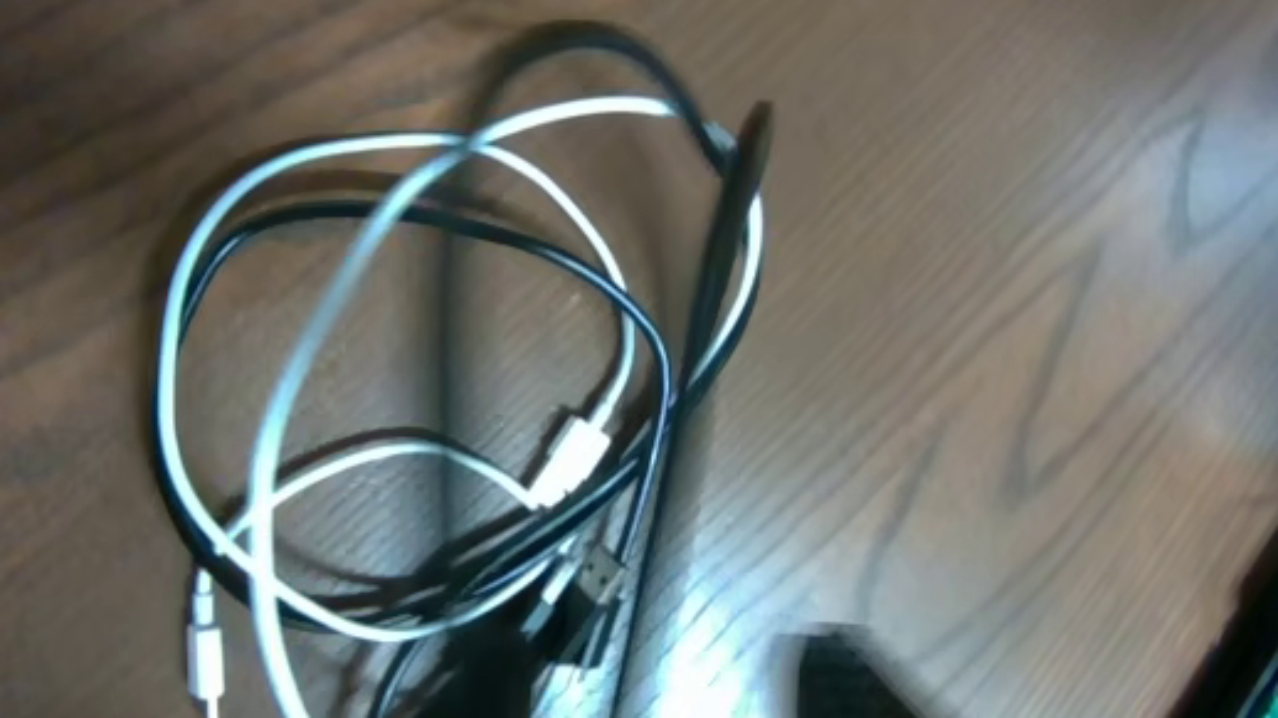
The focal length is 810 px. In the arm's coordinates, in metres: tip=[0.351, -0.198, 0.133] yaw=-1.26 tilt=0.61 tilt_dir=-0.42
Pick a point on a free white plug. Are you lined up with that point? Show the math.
Free white plug: pixel (201, 664)
Where the gripper would land, going straight down: (448, 495)
Error right in the image ≈ -0.061 m
Error up in the image ≈ -0.039 m
Image right, in the arm's axes = (cos(yaw), sin(yaw)) = (cos(-1.26), sin(-1.26)) = (0.306, -0.952)
Image up, in the arm's axes = (-sin(yaw), cos(yaw)) = (0.952, 0.306)
Move = error right * image right + error up * image up = -0.061 * (0.306, -0.952) + (-0.039) * (0.952, 0.306) = (-0.056, 0.046) m
Target = tip + move = (0.351, -0.198) + (-0.056, 0.046) = (0.295, -0.152) m
Distance to move = sqrt((-0.056)^2 + 0.046^2) = 0.072 m
Lined up (within 0.02 m)? 0.072 >= 0.02, so no
